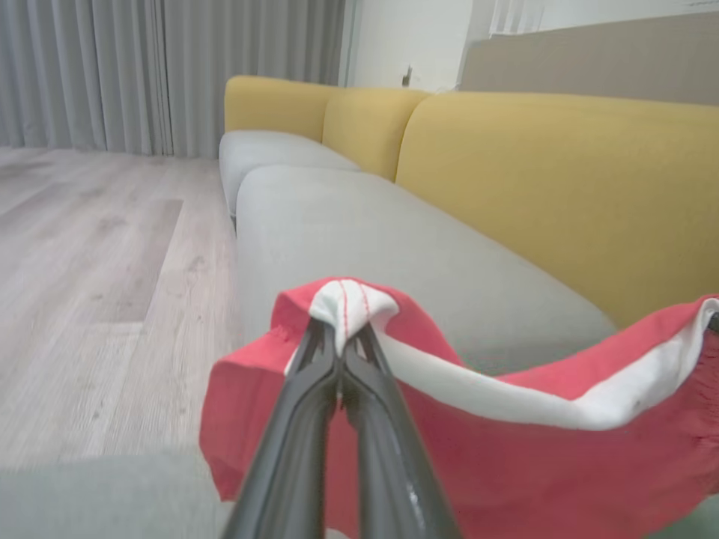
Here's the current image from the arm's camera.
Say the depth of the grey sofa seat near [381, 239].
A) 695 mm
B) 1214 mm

A

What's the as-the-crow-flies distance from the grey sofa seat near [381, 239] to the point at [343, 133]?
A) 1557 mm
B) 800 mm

A

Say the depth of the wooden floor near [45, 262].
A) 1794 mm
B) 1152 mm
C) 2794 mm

B

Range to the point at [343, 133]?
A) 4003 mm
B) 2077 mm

B

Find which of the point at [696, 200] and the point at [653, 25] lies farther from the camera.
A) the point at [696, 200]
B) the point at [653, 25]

B

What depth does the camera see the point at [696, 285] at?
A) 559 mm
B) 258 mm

A

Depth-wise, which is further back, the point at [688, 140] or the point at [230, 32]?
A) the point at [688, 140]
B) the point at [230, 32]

B

